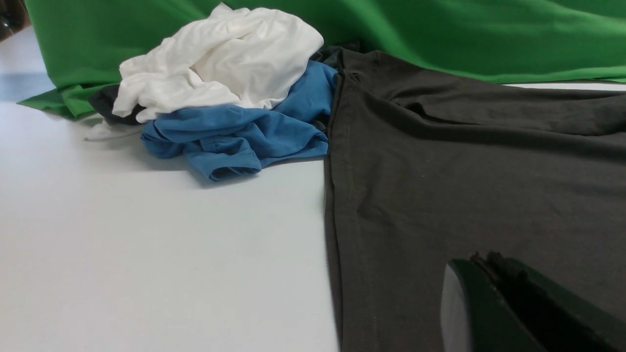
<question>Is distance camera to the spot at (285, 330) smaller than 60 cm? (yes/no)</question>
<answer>yes</answer>
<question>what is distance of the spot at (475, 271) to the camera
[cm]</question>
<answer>The spot at (475, 271) sits 10.6 cm from the camera.</answer>
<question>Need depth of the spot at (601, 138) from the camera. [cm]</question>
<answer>The distance from the camera to the spot at (601, 138) comes out to 51.8 cm.</answer>
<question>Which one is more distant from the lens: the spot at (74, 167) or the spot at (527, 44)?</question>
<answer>Between the spot at (527, 44) and the spot at (74, 167), the one that lies farther from the camera is the spot at (527, 44).</answer>
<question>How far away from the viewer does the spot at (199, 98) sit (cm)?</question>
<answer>The distance between the lens and the spot at (199, 98) is 46.5 cm.</answer>
